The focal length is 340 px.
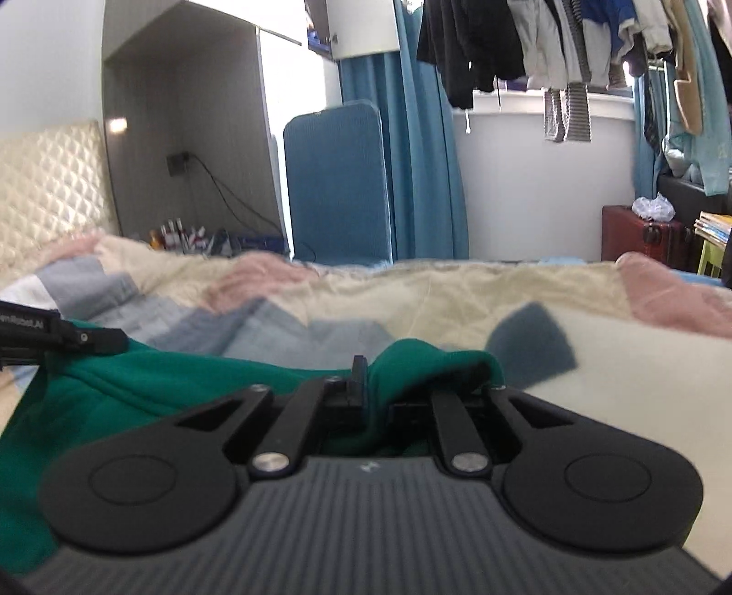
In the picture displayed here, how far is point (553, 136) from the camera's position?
4.632 ft

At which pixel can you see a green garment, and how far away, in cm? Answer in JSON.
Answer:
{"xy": [137, 389], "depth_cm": 13.6}

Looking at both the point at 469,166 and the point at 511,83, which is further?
the point at 469,166

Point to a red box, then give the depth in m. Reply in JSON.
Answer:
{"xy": [641, 234], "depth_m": 1.233}

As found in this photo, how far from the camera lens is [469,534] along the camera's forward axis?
0.126 feet

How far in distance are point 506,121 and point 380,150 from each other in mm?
1049

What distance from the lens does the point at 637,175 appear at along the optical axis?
148.4 cm

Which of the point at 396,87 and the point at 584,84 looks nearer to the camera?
the point at 584,84

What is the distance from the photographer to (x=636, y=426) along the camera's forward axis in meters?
0.13

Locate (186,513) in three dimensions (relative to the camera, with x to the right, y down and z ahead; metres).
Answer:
(-0.029, 0.036, 0.038)

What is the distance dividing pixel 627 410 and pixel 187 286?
676 millimetres

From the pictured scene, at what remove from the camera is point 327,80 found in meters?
1.53

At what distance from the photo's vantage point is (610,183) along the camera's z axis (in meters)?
1.62

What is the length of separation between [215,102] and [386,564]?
1522 millimetres

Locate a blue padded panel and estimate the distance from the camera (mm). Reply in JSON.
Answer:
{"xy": [336, 183], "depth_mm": 1189}

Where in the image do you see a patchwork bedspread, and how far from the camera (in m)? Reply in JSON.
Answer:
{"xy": [458, 293], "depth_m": 0.414}

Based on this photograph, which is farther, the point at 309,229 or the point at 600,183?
the point at 600,183

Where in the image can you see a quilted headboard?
(51, 183)

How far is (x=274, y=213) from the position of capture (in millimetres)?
1291

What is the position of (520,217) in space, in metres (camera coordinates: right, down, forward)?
(0.892, -0.410, 1.877)

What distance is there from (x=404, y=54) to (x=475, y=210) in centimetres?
101.8

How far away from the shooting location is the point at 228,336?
1.279 ft
